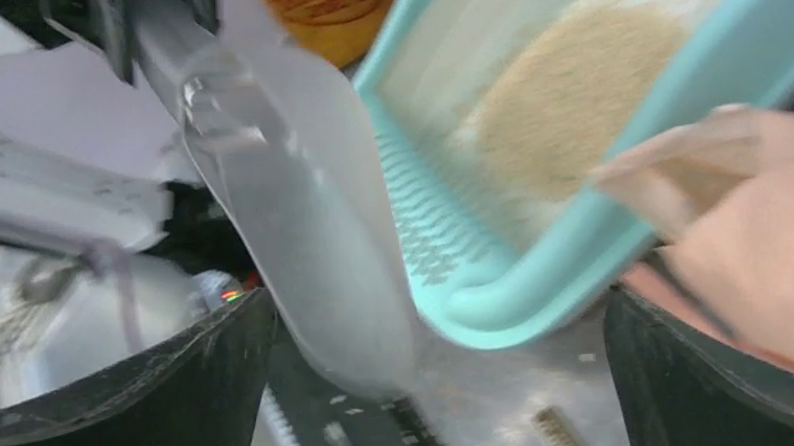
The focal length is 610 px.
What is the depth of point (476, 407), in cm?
54.8
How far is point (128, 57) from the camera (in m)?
0.22
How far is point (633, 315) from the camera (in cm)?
12.7
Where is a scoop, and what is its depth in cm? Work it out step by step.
Pixel: (262, 102)
Edges: (223, 206), (370, 121)
Size in the image = sqrt((370 - 223)^2 + (206 - 121)^2) = 170 px
Real size: about 4.9 cm
Depth = focal length * real size / size in the image = 610 * 4.9 / 170 = 17.6 cm
